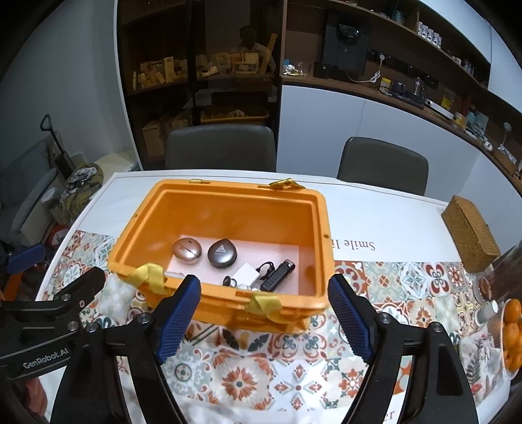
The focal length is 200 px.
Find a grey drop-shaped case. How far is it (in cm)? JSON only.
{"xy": [222, 253], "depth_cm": 35.7}
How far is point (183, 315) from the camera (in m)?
0.090
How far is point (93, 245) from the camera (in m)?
0.391
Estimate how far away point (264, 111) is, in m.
1.019
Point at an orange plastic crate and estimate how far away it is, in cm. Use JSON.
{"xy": [216, 209], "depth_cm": 35.2}
